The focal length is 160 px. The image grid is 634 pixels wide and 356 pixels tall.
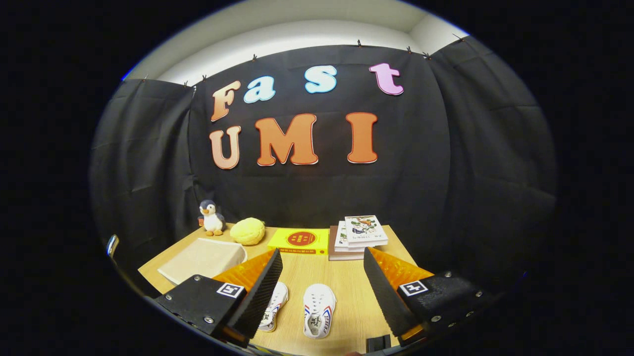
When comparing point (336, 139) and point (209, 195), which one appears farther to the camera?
point (209, 195)

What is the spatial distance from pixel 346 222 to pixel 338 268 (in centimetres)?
24.6

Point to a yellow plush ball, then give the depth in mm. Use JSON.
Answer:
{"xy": [247, 231], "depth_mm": 634}

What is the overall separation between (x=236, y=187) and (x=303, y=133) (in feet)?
1.931

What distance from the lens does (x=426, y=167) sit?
755 millimetres

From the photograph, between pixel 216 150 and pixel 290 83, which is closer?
pixel 290 83

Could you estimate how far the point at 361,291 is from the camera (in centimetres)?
36.5

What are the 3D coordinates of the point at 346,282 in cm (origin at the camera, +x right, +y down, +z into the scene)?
(7.6, 35.5, 41.9)

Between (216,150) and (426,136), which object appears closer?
(426,136)

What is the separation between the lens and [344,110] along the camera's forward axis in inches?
30.10

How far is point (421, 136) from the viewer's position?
28.76 inches

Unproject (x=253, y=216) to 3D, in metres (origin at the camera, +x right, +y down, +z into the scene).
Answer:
(-0.449, 0.243, 0.975)

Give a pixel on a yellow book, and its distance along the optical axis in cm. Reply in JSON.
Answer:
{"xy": [298, 241], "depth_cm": 64.3}

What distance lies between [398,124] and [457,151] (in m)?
0.384

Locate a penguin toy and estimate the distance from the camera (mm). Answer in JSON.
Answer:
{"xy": [212, 218], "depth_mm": 711}

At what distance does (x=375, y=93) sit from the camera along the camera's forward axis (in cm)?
72.2

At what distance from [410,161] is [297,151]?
0.610 metres

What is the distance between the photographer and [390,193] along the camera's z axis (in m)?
0.828

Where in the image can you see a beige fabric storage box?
(203, 258)

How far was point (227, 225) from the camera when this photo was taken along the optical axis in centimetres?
89.1

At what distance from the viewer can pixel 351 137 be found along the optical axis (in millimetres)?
794
